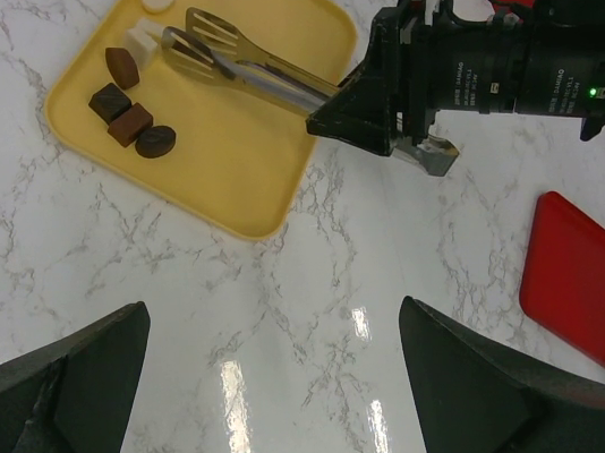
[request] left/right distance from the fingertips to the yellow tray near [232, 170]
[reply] Left 3.8 cm.
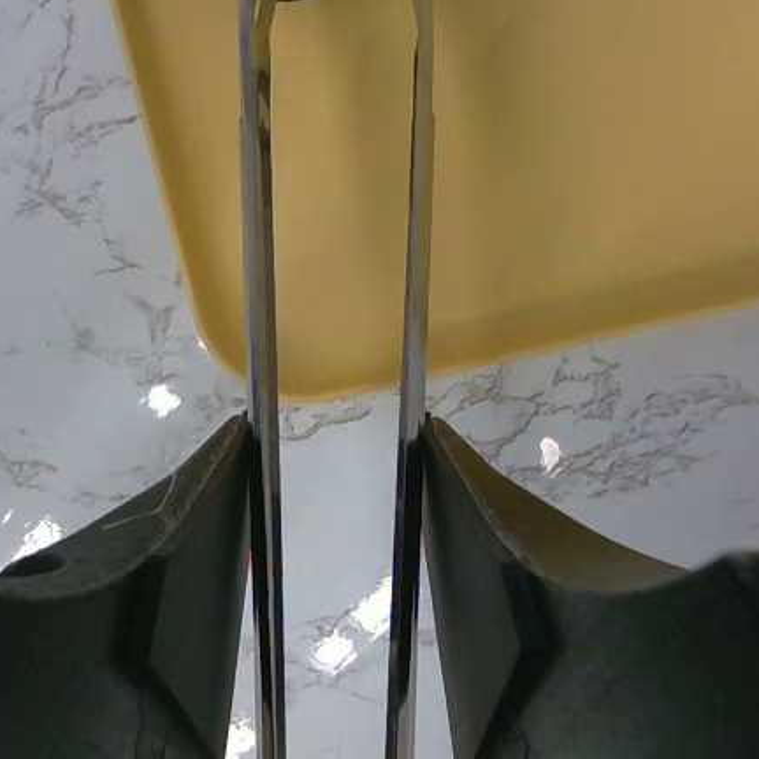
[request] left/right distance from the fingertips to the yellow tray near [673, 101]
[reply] Right 9.1 cm.
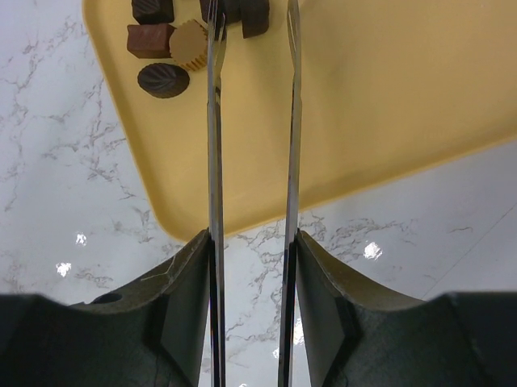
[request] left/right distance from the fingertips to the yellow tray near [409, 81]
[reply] Right 9.7 cm.
